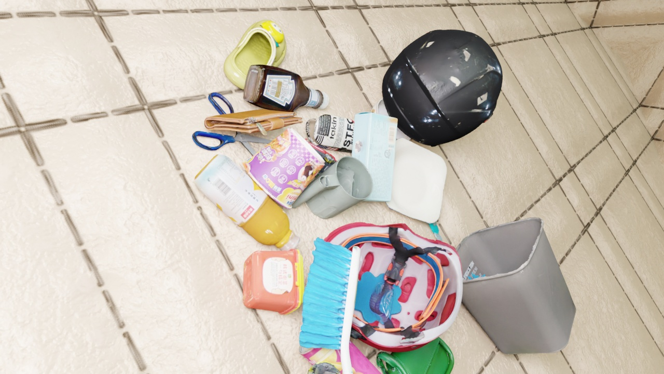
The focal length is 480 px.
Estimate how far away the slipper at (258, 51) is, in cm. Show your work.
Opposite edges: (229, 80), (281, 29)
Real size parallel to the image plane ~ 14.0 cm
Size in pixels = sqrt((281 - 229)**2 + (80 - 29)**2) = 73 px
Depth = focal length * real size / size in pixels = 480 * 14.0 / 73 = 92.1 cm
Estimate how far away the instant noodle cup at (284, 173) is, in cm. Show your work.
Opposite edges: (263, 190), (310, 143)
Real size parallel to the image plane ~ 10.9 cm
Size in pixels = sqrt((310 - 263)**2 + (190 - 143)**2) = 66 px
Depth = focal length * real size / size in pixels = 480 * 10.9 / 66 = 79.3 cm
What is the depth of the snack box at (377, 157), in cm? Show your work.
Opposite edges: (377, 113), (369, 200)
Real size parallel to the image plane ~ 17.4 cm
Size in pixels = sqrt((377 - 369)**2 + (200 - 113)**2) = 87 px
Depth = focal length * real size / size in pixels = 480 * 17.4 / 87 = 96.0 cm
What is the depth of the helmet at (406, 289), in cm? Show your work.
Opposite edges: (325, 238), (452, 323)
Real size parallel to the image plane ~ 25.7 cm
Size in pixels = sqrt((452 - 325)**2 + (323 - 238)**2) = 153 px
Depth = focal length * real size / size in pixels = 480 * 25.7 / 153 = 80.6 cm
